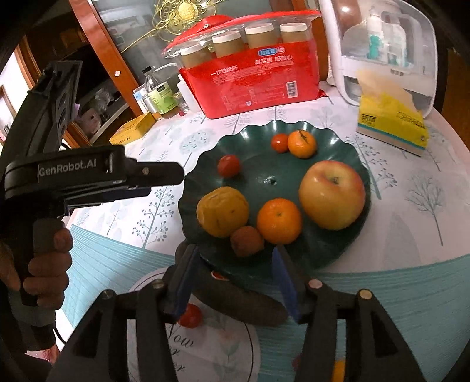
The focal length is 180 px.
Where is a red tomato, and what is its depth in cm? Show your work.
Pixel: (228, 165)
Edges: (228, 154), (228, 178)
Apparent span = 178 − 154 = 24 px
Physical span ≈ 3.3 cm
Depth = focal length × physical span / apparent span = 180 × 3.3 / 24 = 24.8 cm
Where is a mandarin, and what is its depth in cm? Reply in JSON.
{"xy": [279, 220], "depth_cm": 16.0}
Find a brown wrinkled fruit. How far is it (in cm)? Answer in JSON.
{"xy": [246, 240], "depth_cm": 16.4}
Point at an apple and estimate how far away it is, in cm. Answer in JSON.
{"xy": [332, 193], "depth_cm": 13.3}
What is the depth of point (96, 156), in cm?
6.8
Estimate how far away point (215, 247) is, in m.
0.187
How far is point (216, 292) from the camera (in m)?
0.147
